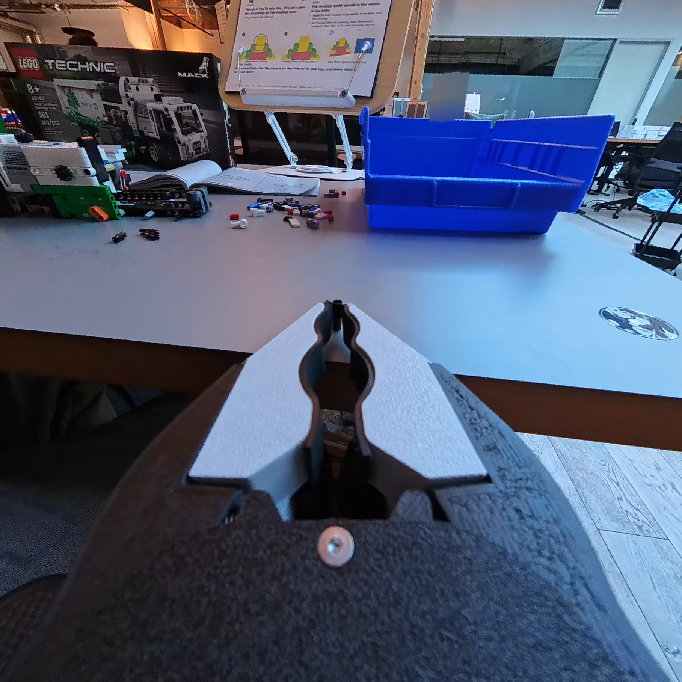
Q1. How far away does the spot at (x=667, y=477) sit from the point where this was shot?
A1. 93 cm

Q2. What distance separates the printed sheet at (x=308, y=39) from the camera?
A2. 52 cm

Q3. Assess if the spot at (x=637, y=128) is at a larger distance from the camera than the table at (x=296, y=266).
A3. Yes

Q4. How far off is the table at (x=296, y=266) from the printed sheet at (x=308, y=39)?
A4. 55 cm

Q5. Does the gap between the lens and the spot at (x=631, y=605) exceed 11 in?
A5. Yes

